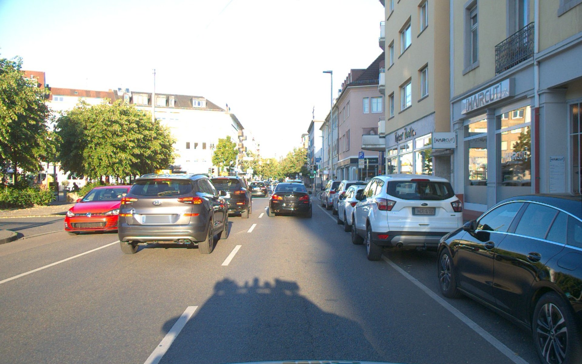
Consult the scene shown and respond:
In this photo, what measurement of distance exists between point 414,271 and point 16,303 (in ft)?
20.0

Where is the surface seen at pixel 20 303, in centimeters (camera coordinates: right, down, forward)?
(-354, 152, 629)

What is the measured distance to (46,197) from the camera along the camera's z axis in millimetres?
28173

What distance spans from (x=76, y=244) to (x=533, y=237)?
36.6ft

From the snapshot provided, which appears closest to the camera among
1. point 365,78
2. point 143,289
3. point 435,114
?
point 143,289

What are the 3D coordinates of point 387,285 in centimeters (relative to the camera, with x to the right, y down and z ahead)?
(138, 152, 734)

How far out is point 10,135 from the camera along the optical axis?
80.9 feet

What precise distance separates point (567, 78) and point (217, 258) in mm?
9083

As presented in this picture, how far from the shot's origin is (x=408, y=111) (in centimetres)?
2712

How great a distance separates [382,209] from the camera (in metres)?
9.32

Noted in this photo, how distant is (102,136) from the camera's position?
110 ft

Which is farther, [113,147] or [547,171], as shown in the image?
[113,147]

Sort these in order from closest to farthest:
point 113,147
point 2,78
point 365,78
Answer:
point 2,78 < point 113,147 < point 365,78

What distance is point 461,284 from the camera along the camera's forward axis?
6.32m

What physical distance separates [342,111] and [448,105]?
38128 mm

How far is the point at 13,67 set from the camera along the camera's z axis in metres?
27.2

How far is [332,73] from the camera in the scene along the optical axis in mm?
33317

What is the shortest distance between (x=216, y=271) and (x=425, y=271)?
3.61 meters

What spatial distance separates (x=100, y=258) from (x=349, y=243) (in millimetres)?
5922

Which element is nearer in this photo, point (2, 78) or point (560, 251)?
point (560, 251)

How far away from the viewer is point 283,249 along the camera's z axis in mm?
11170

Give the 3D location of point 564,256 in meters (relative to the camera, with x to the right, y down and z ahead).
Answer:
(2.23, 0.61, 4.07)
